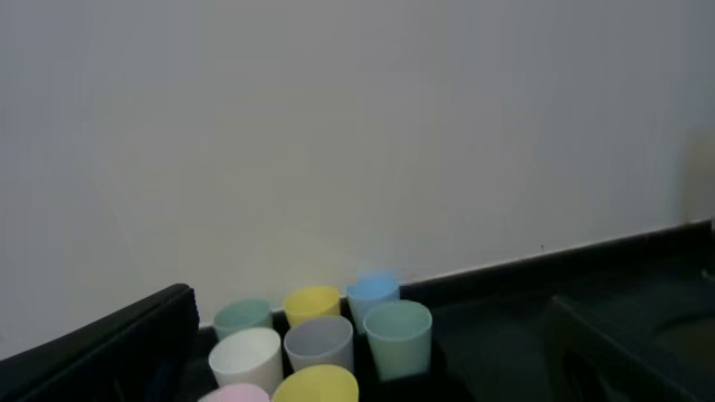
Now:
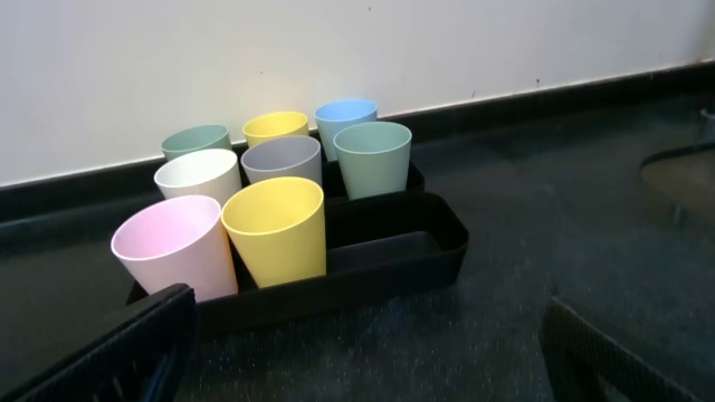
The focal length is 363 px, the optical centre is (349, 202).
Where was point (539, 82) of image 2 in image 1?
[543, 247]
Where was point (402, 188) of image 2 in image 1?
[427, 368]
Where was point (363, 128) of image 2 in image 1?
[389, 312]
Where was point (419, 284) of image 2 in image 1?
out of view
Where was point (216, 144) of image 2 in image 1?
[261, 322]
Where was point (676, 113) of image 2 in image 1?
[678, 273]
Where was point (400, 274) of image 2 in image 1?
out of view
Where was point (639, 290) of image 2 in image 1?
out of view
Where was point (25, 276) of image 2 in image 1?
out of view
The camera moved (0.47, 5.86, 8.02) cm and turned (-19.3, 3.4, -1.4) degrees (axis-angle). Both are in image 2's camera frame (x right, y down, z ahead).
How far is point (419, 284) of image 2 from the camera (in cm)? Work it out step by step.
In image 1: out of view, so can't triangulate
Depth ≈ 29.7 cm
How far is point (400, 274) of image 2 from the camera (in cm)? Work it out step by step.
In image 1: out of view, so can't triangulate
Depth ≈ 28.6 cm
